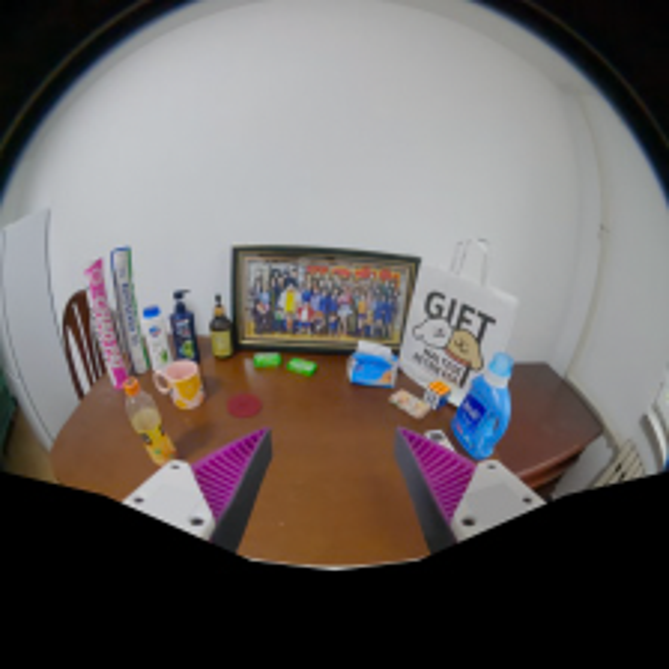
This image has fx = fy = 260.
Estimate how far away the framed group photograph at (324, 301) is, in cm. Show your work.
True size ≈ 33.7 cm
Edge pixels: (323, 351), (327, 249)
Apparent size = √((327 - 323)² + (351 - 249)²) = 102 px
Depth = focal length · true size / apparent size = 260 · 33.7 / 102 = 85.9 cm
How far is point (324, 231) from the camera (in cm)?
81.8
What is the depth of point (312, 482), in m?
0.449
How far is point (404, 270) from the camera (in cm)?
84.3
